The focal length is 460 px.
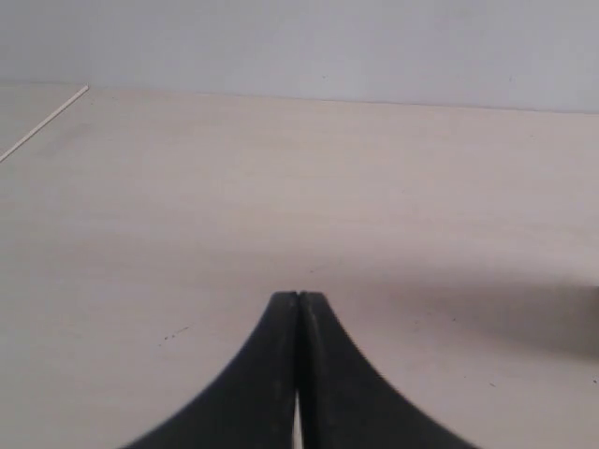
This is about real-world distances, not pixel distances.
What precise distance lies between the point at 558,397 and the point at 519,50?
49.0 cm

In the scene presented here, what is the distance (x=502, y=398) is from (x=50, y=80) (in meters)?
0.726

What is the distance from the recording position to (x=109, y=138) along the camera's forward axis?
574mm

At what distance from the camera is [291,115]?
642 mm

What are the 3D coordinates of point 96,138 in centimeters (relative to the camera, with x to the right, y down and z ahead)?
(-24.8, -8.0, 57.3)

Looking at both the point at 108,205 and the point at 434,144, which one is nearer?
the point at 108,205

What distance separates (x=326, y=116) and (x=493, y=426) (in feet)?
1.478

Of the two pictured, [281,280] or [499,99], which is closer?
[281,280]

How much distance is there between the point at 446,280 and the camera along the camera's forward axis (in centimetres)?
37.8

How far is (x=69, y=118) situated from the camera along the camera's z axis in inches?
24.39

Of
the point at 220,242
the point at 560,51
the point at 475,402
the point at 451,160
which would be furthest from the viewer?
the point at 560,51

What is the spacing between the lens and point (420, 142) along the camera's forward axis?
58.0 centimetres

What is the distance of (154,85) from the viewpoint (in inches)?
27.54

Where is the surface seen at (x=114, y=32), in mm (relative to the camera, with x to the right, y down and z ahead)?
(-258, -242, 655)

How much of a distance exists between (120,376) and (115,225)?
0.167 metres

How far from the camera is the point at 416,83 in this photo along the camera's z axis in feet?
2.183

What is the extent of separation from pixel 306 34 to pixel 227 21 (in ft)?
0.356

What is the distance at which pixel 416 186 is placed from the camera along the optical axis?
495 millimetres

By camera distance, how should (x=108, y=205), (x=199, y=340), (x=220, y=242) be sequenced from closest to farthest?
(x=199, y=340), (x=220, y=242), (x=108, y=205)

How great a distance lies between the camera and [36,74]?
0.706m

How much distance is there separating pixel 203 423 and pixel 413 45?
64.4 centimetres

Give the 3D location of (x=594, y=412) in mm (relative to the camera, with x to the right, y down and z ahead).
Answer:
(183, 129, 286)

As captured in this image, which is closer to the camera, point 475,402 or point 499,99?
point 475,402
